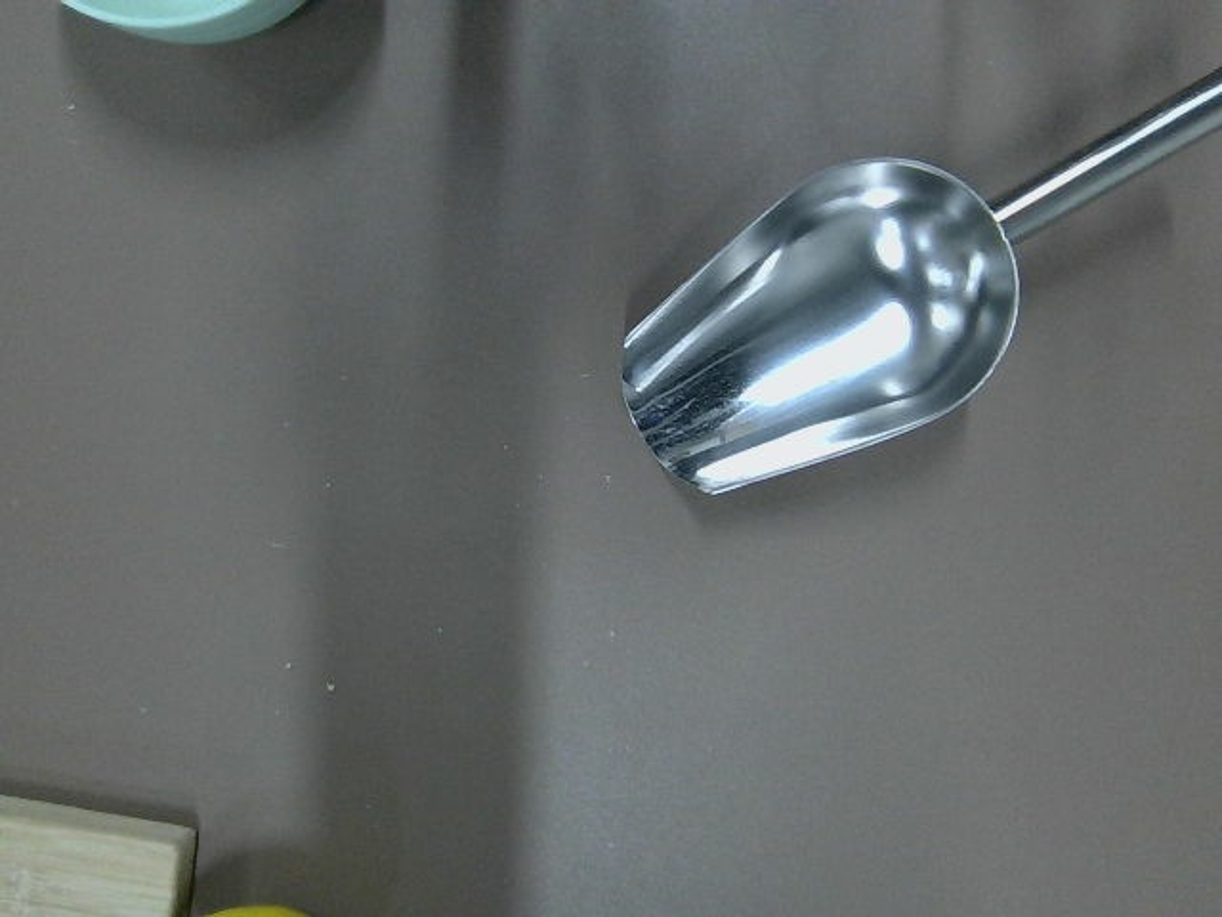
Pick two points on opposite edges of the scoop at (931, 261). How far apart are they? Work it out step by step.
Actual size ~ 8.8 cm
Opposite edges: (895, 160), (978, 388)
Size in pixels = sqrt((978 - 895)**2 + (388 - 160)**2) = 243 px
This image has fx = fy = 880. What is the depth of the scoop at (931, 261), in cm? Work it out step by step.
Depth = focal length * actual size / size in pixels = 880 * 8.8 / 243 = 31.9 cm
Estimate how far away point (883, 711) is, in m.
0.359
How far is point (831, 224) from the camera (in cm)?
32.9
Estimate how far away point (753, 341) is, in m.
0.336
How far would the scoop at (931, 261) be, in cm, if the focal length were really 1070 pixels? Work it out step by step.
Depth = focal length * actual size / size in pixels = 1070 * 8.8 / 243 = 38.7 cm
